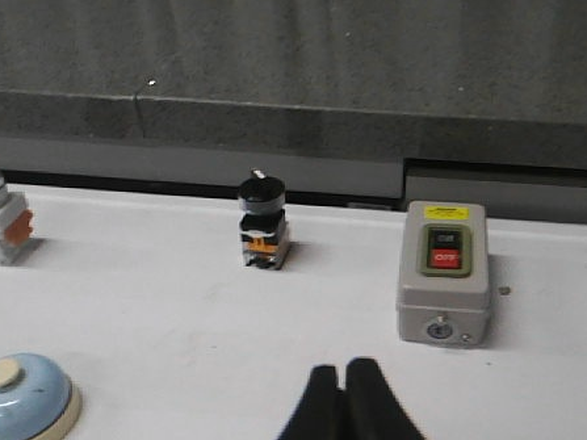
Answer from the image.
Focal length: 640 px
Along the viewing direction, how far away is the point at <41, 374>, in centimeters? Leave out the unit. 38.4
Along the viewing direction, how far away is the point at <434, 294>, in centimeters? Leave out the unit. 39.9
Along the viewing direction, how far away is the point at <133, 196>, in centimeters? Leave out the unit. 59.4
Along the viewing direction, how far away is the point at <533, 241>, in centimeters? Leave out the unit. 50.8
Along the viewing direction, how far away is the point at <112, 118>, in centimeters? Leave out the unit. 55.3
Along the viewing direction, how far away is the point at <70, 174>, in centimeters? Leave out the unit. 62.1
